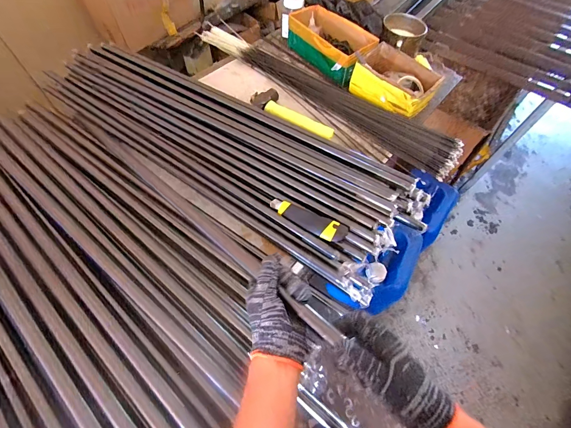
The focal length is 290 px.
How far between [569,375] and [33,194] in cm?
203.6

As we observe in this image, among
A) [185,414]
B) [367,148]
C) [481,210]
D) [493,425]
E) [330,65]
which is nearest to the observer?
[185,414]

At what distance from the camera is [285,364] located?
32.8 centimetres

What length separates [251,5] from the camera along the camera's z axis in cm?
211.2

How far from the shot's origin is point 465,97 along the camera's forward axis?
184.3 cm

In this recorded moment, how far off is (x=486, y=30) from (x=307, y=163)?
1.462 meters

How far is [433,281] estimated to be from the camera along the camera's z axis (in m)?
1.435

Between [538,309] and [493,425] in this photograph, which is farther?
[538,309]

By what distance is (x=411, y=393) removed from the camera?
288mm

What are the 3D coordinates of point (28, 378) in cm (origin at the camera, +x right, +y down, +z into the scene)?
(-36.3, 23.2, 40.4)

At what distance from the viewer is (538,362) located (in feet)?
4.294

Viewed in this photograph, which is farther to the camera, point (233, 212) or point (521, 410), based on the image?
point (521, 410)

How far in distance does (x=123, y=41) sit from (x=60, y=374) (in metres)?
1.644

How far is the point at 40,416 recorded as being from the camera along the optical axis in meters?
0.383

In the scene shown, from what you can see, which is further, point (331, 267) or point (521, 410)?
point (521, 410)

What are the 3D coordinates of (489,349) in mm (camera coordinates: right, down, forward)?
(918, 611, 1286)

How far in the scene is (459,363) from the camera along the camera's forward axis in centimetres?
122.9

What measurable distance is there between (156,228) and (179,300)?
0.163m

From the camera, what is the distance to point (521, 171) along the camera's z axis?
1785mm

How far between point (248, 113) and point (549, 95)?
3.499 ft

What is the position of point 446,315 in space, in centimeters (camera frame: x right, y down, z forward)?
(75.4, 47.6, 133.8)

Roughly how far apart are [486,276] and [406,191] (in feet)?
4.138

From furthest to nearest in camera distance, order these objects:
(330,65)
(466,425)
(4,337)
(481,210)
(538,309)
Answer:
(481,210) → (538,309) → (330,65) → (4,337) → (466,425)
